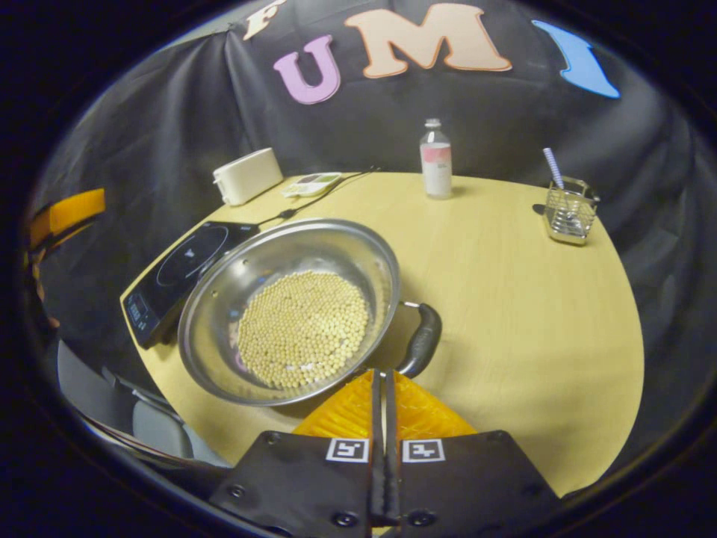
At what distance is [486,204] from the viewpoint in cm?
43.4

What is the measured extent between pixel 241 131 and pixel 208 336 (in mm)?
990

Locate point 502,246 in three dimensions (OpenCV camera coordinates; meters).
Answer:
(0.223, -0.041, 0.326)

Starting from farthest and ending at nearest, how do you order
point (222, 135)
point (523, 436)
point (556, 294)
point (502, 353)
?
point (222, 135), point (556, 294), point (502, 353), point (523, 436)

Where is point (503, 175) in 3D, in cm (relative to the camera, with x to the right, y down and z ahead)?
(37.8, -28.8, 51.1)

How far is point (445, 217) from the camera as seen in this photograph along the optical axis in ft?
1.390

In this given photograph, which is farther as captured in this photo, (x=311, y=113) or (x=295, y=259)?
(x=311, y=113)

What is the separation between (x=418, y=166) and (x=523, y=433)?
0.715 metres

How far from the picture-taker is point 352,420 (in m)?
0.087

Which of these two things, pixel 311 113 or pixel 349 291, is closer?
pixel 349 291

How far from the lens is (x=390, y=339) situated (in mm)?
255

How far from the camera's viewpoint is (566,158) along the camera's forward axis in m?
0.356

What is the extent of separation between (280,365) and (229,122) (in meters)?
1.047

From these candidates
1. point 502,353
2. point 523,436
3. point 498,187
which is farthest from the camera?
point 498,187

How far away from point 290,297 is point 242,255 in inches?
4.08

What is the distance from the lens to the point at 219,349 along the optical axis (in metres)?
0.253

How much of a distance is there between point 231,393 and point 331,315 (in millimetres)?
156

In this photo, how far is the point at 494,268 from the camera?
11.71 inches

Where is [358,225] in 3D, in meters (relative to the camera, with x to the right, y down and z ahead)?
(0.000, -0.061, 0.293)

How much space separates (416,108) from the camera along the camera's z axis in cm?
48.2

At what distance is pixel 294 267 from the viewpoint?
34.7 cm

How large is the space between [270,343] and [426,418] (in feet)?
0.753

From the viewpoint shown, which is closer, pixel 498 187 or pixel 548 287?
pixel 548 287
